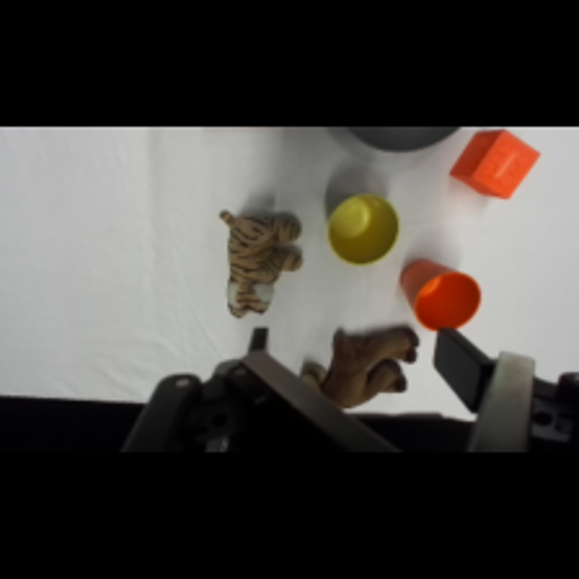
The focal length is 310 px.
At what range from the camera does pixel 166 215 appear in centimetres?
41.7

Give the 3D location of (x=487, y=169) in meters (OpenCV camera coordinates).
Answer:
(0.225, -0.143, 0.358)

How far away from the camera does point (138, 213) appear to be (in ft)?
1.360

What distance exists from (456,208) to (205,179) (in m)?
0.337

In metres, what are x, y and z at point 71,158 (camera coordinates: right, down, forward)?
(-0.272, -0.167, 0.388)

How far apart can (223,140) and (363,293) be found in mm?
281

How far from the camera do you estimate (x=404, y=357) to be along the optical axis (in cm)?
49.0

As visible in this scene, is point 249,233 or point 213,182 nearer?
point 249,233

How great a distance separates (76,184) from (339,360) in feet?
1.413

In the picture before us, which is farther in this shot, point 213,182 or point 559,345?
point 559,345

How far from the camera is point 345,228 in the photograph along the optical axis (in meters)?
0.427

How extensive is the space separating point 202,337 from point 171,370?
84 millimetres

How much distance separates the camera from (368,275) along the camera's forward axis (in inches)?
18.03

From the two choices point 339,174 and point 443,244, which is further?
point 443,244

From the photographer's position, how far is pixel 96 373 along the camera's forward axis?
50.8 cm

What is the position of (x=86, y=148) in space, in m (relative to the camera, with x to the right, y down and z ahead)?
(-0.251, -0.178, 0.384)

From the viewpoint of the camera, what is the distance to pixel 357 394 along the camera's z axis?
1.595ft

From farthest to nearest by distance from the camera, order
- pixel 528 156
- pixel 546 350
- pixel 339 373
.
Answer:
pixel 546 350 > pixel 339 373 > pixel 528 156

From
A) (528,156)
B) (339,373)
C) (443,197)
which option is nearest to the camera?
(528,156)

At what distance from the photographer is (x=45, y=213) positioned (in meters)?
0.411

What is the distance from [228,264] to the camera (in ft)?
1.318

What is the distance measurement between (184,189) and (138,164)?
2.45 inches

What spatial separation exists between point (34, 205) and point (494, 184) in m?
0.572
